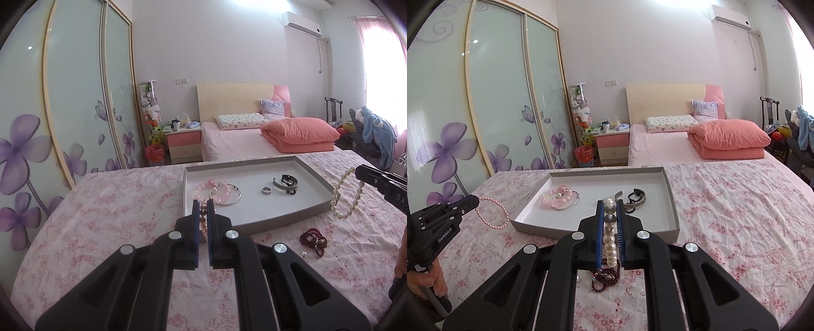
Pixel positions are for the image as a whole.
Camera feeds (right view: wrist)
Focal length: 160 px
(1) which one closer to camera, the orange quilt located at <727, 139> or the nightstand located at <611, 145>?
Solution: That's the orange quilt.
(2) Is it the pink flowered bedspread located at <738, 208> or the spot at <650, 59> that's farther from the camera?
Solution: The spot at <650, 59> is farther.
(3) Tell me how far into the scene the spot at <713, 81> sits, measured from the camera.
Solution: The depth is 173.2 centimeters.
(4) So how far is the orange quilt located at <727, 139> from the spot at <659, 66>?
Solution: Around 150.9 centimeters.
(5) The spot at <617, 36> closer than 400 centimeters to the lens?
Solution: Yes
